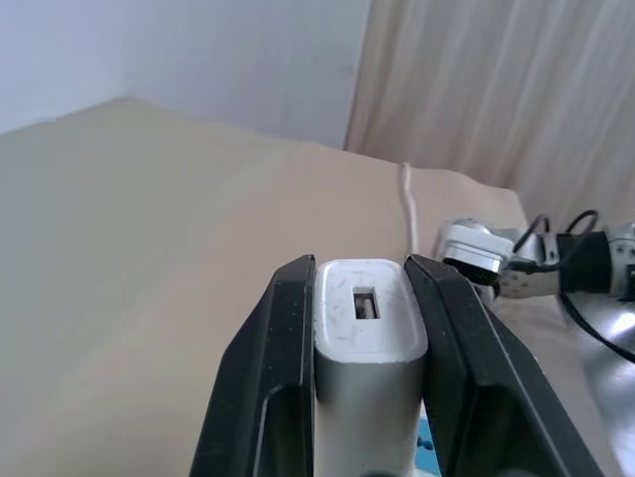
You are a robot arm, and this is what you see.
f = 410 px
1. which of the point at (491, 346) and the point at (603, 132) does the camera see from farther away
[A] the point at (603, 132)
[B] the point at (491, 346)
A
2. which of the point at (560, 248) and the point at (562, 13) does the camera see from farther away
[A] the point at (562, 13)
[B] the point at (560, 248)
A
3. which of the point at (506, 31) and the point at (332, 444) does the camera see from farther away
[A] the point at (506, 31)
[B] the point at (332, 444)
A
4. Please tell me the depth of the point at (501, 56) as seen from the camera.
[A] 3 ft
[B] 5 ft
B
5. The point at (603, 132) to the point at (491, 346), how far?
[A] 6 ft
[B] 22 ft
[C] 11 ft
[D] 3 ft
A
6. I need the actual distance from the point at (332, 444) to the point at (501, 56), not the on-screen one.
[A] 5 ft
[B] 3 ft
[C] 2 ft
A
